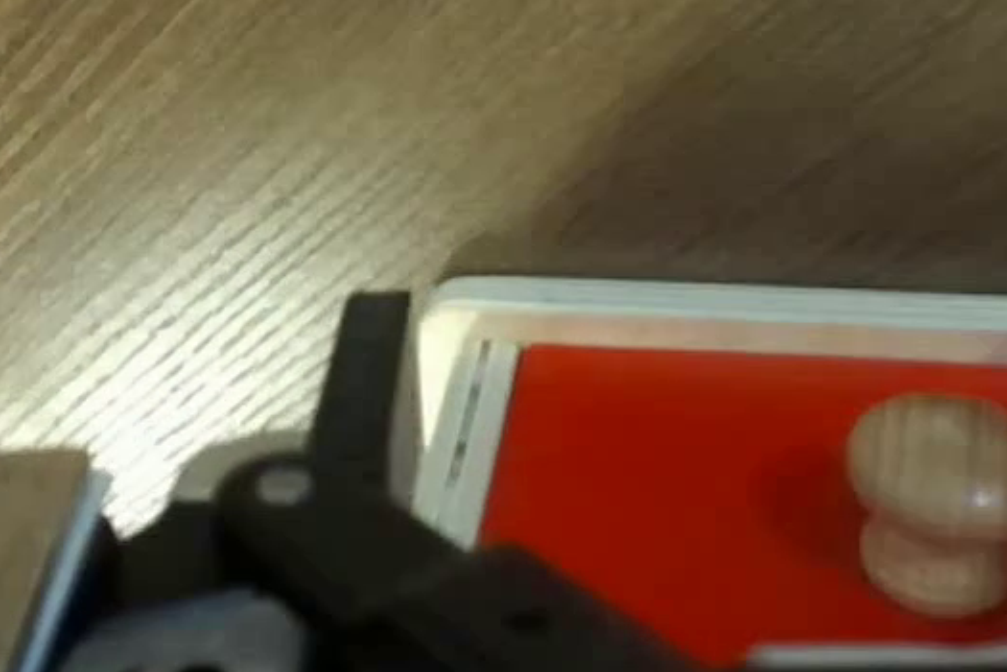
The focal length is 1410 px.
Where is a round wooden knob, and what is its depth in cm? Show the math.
Location: (950, 459)
Opposite edges: (951, 396), (951, 615)
Apparent size = 615 - 396 = 219 px
True size ≈ 2.4 cm
Depth = focal length * true size / apparent size = 1410 * 2.4 / 219 = 15.5 cm
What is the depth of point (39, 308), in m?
0.238
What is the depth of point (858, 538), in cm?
17.0
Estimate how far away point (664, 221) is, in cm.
21.3
